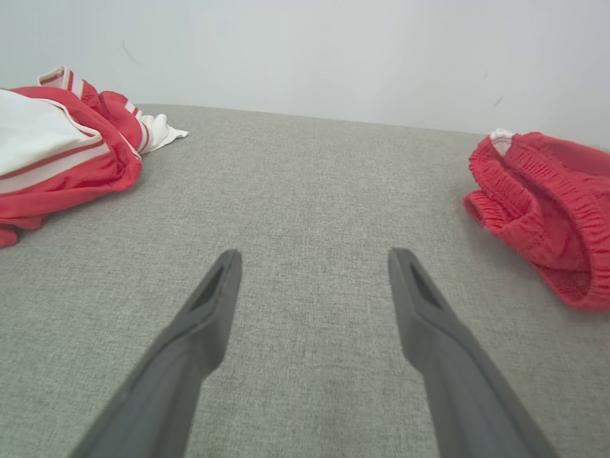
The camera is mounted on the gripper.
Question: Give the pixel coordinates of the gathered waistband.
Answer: (551, 211)

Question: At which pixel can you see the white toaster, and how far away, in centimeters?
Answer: I can't find the white toaster in this picture.

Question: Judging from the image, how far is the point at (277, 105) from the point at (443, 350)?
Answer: approx. 61 cm

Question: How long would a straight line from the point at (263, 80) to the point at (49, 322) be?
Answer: approx. 52 cm

